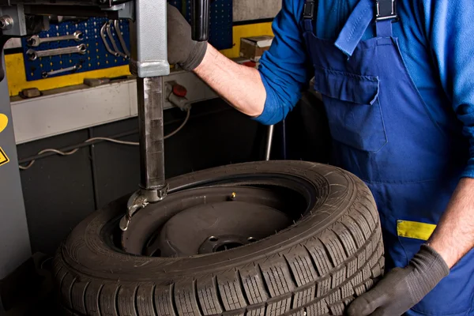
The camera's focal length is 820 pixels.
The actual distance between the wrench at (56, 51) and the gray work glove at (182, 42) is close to 3.3 ft.
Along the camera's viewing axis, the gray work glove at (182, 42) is 7.5 ft out.
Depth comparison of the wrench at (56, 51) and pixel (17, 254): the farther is the wrench at (56, 51).
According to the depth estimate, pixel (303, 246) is 6.8 ft from the camera.
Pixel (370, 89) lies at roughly 8.0 ft from the camera.
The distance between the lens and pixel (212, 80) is 8.2 ft.
